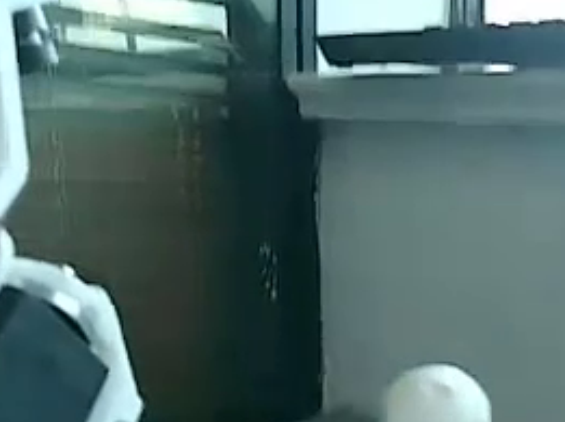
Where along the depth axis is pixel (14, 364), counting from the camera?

Estimated at 153 mm.

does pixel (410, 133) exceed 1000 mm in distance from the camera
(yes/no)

No.

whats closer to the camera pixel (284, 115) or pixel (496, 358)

Pixel (496, 358) is nearer.

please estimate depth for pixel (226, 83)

Estimated at 776 mm.

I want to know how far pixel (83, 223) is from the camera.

Approximately 731 mm.

